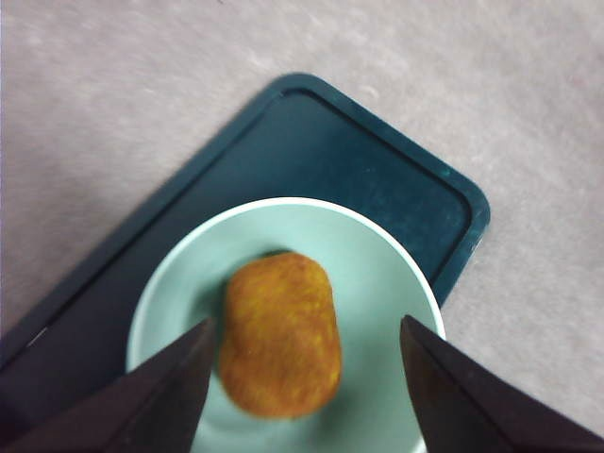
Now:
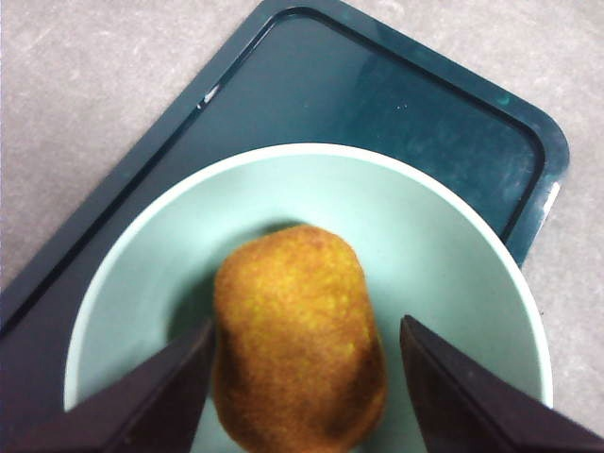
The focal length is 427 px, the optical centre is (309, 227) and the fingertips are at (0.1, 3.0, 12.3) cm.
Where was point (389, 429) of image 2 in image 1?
[342, 398]
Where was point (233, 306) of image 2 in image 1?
[240, 304]
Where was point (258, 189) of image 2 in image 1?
[263, 226]
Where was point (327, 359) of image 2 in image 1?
[302, 344]
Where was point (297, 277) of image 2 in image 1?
[286, 288]
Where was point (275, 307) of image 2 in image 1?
[269, 307]
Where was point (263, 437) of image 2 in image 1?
[255, 396]
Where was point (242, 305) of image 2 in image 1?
[246, 304]
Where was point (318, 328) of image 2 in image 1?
[298, 323]
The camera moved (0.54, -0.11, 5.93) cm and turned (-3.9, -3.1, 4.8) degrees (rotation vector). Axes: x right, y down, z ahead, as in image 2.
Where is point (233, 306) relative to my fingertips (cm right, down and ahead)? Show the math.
Match in image 1: (240, 304)
Lens distortion: small
Corrected for the turn = (240, 304) rotated by (3.9, 3.1, -4.8) degrees = (269, 278)
Disparity in x = 269 - 233 = 36 px
Pixels from centre = 269 - 309 = -40 px
Depth = (focal length * move right - pixels from centre * move ahead) / disparity = (427 * 0.54 - (-40) * 5.93) / 36 = (230.58 - (-237.2)) / 36 = 467.78 / 36 = 13.0 cm
Right of the camera = (x - centre x) * depth / focal length = (233 - 309) * 13.0 / 427 = -2.3 cm
Down from the camera = (y - centre y) * depth / focal length = (306 - 227) * 13.0 / 427 = 2.4 cm
From the fingertips = (right, down, depth) - fingertips = (-2.3, 2.4, 13.0) - (0.1, 3.0, 12.3) = (-2.4, -0.6, 0.7) cm
Between the fingers? maybe
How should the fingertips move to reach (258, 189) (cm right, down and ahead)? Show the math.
Match in image 1: (263, 226)
Lens distortion: small
Corrected for the turn = (263, 226) rotated by (3.9, 3.1, -4.8) degrees = (285, 200)
Disparity in x = 285 - 258 = 27 px
Pixels from centre = 285 - 309 = -24 px
Depth = (focal length * move right - pixels from centre * move ahead) / disparity = (427 * 0.54 - (-24) * 5.93) / 27 = (230.58 - (-142.32)) / 27 = 372.9 / 27 = 13.8 cm
Right of the camera = (x - centre x) * depth / focal length = (258 - 309) * 13.8 / 427 = -1.6 cm
Down from the camera = (y - centre y) * depth / focal length = (189 - 227) * 13.8 / 427 = -1.2 cm
From the fingertips = (right, down, depth) - fingertips = (-1.6, -1.2, 13.8) - (0.1, 3.0, 12.3) = (-1.7, -4.2, 1.5) cm
Between the fingers? no
